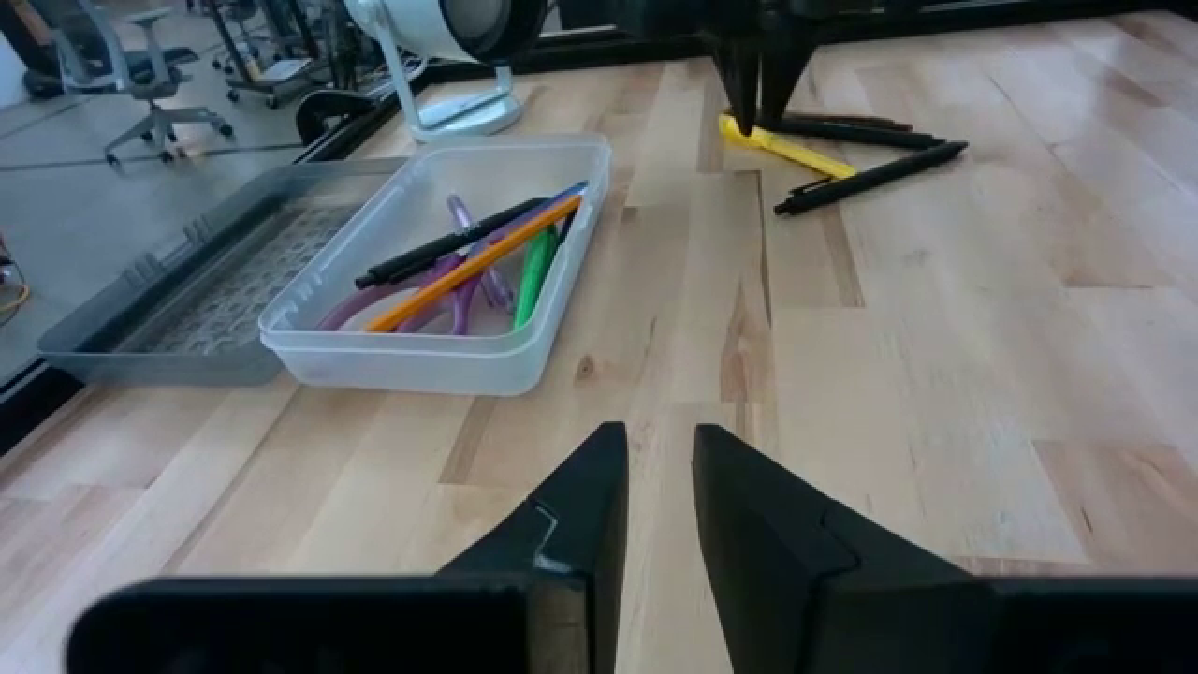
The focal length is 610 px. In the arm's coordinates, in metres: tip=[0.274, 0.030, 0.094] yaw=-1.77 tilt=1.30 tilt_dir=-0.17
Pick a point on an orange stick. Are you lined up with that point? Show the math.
Orange stick: pixel (472, 268)
Where the gripper would land if lowered straight down: below the image
Gap right in the image ≈ -0.086 m
Gap up in the image ≈ 0.196 m
Image right, in the arm's axes = (cos(yaw), sin(yaw)) = (cos(-1.77), sin(-1.77)) = (-0.198, -0.980)
Image up, in the arm's axes = (-sin(yaw), cos(yaw)) = (0.980, -0.198)
Move = gap right × image right + gap up × image up = -0.086 × (-0.198, -0.980) + 0.196 × (0.980, -0.198) = (0.209, 0.045) m
Goal = tip + move = (0.274, 0.030) + (0.209, 0.045) = (0.483, 0.075) m
Length of the move = √(0.209² + 0.045²) = 0.214 m
Lined up (within 0.02 m)? 0.214 ≥ 0.02, so no
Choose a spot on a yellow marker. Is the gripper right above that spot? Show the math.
Yellow marker: pixel (762, 139)
Where the gripper would land if lowered straight down: below the image
Gap right in the image ≈ 0.094 m
Gap up in the image ≈ 0.354 m
Image right, in the arm's axes = (cos(yaw), sin(yaw)) = (cos(-1.77), sin(-1.77)) = (-0.198, -0.980)
Image up, in the arm's axes = (-sin(yaw), cos(yaw)) = (0.980, -0.198)
Move = gap right × image right + gap up × image up = 0.094 × (-0.198, -0.980) + 0.354 × (0.980, -0.198) = (0.328, -0.162) m
Goal = tip + move = (0.274, 0.030) + (0.328, -0.162) = (0.602, -0.132) m
Length of the move = √(0.328² + (-0.162)²) = 0.366 m
Lined up (within 0.02 m)? 0.366 ≥ 0.02, so no
